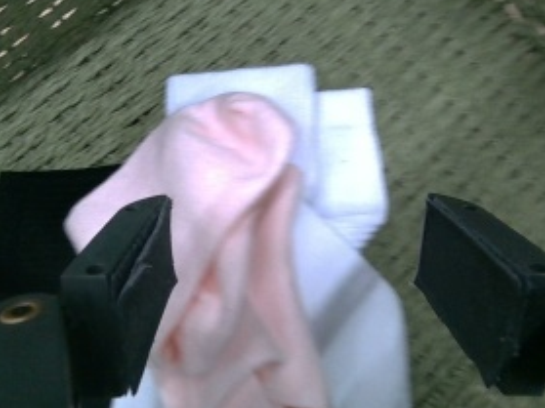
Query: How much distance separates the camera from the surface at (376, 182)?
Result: roughly 0.205 metres
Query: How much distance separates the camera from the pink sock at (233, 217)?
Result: roughly 0.153 metres
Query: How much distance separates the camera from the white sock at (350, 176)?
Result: roughly 0.204 metres
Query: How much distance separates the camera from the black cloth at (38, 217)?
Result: roughly 0.187 metres
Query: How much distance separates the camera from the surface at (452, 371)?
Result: roughly 0.199 metres
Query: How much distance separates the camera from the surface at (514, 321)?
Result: roughly 0.071 metres
